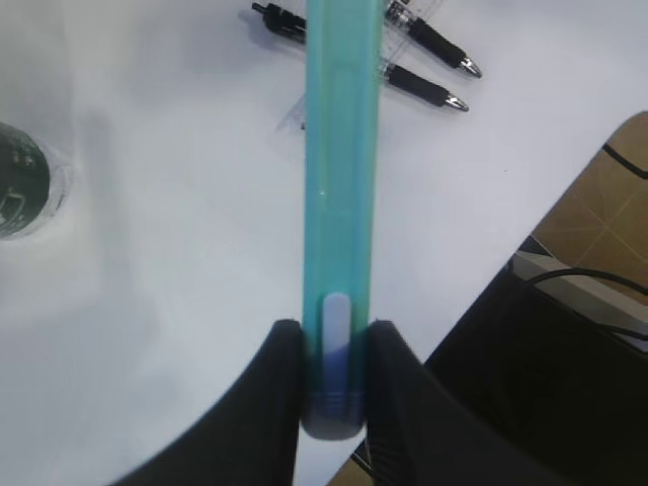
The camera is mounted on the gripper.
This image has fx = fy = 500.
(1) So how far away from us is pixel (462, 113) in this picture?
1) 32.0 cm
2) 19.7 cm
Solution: 1
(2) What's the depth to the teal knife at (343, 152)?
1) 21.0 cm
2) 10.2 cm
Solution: 2
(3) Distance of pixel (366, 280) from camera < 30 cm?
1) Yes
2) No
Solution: 1
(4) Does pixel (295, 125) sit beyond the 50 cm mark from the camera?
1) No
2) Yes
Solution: 1
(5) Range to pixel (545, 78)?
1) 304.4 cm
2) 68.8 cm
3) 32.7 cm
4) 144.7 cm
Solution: 3
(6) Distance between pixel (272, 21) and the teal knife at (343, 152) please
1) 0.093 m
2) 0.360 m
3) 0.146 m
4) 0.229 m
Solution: 4
